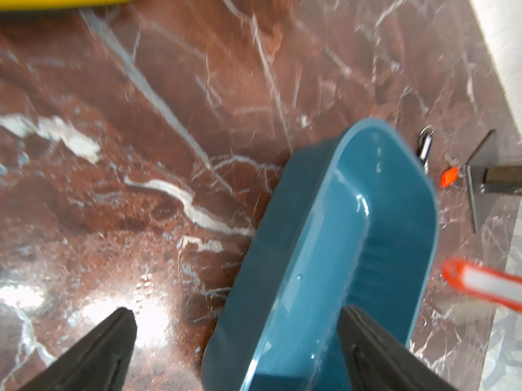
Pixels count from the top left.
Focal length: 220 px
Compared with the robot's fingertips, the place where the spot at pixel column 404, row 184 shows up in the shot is higher.
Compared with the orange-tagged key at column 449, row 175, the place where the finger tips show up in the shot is lower.
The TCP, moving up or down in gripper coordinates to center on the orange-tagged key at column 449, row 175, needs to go 47 mm down.
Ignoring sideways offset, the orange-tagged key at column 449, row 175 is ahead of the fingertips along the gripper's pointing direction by 267 mm.
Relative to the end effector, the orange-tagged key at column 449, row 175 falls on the right.
